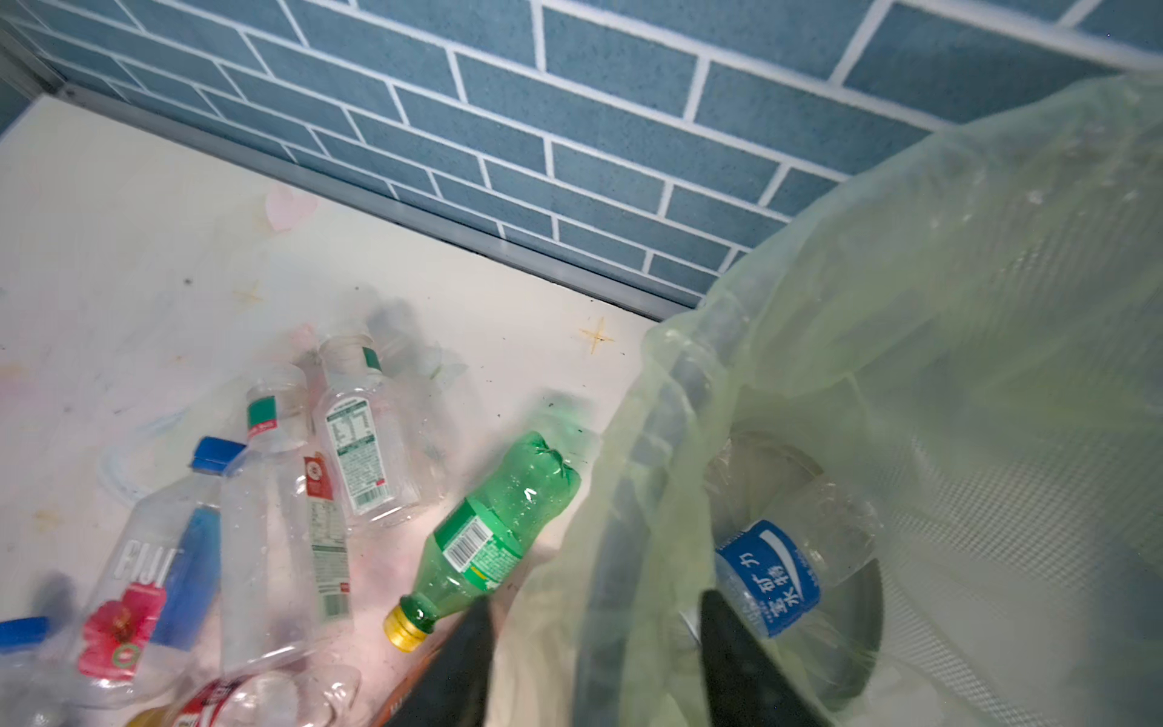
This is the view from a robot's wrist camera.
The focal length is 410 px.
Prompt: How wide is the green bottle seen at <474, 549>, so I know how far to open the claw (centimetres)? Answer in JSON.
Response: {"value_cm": 5.6}

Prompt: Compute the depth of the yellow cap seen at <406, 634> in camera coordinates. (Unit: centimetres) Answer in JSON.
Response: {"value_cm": 28.0}

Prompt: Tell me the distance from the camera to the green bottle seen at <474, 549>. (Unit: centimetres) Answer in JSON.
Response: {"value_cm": 27.8}

